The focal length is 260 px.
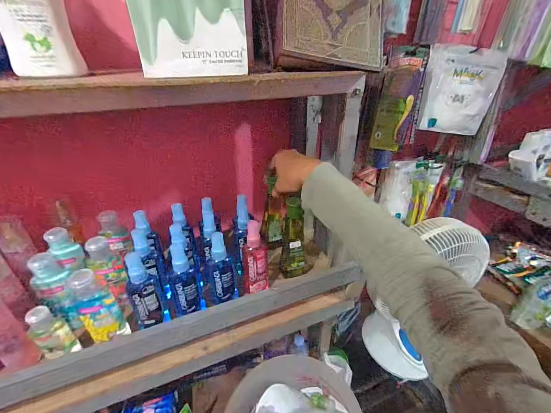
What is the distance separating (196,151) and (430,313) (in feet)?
1.71

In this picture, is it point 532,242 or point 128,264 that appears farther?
point 532,242

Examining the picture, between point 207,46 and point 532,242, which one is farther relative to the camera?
point 532,242

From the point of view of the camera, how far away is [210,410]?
0.70 meters

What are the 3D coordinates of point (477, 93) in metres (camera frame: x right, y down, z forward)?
(0.447, -0.252, 0.568)

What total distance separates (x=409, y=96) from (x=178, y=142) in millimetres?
499

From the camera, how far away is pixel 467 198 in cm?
88.2

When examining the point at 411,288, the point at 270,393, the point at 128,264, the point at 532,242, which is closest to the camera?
the point at 411,288

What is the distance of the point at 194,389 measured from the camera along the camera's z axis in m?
0.70

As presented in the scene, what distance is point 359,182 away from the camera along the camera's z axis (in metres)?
0.68

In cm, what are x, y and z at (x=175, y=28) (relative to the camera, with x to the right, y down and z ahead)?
(-9.7, -17.2, 25.3)

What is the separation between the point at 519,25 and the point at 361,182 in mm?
441

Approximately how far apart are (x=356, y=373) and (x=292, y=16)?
1.16 meters

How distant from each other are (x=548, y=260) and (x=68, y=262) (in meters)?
1.50

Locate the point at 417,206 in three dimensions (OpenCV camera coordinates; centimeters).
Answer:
(41.4, -0.1, 75.6)

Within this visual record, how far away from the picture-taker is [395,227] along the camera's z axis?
0.33 m

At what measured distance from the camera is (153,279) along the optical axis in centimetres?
39.2

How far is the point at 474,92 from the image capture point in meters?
0.57

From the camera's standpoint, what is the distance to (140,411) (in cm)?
63.6

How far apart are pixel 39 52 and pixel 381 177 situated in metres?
0.73

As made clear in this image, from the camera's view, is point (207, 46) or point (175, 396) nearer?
point (207, 46)

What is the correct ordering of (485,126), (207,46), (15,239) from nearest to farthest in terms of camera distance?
(207,46)
(15,239)
(485,126)

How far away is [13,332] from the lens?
0.35 m
